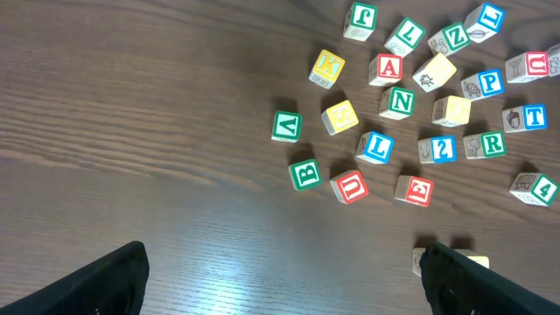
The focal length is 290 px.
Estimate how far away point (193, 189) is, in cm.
34.0
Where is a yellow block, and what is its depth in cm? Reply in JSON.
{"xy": [440, 68], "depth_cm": 34.0}
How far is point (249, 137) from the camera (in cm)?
34.8
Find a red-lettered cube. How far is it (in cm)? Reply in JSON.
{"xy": [348, 185], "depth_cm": 32.4}
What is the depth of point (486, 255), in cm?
36.5
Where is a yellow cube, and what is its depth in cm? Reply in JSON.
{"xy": [339, 116], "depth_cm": 32.7}
